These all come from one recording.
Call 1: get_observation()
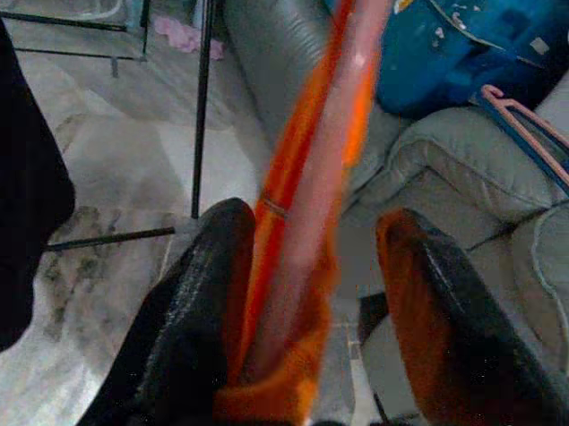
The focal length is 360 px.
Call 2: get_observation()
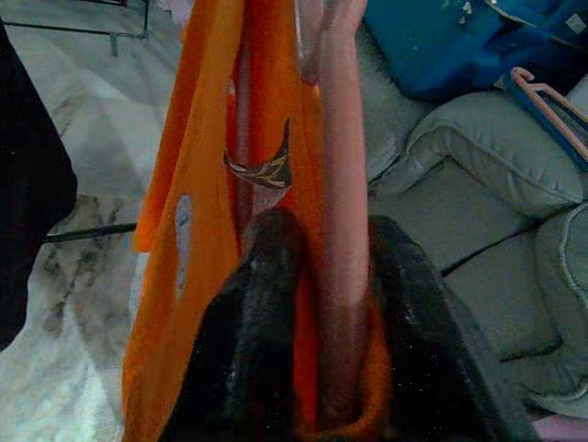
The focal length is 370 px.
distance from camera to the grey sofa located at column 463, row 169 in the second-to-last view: 58 cm.
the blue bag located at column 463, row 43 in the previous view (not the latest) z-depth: 60 cm.
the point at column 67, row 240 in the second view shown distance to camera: 77 cm.
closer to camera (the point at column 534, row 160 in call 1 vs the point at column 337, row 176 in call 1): The point at column 337, row 176 in call 1.
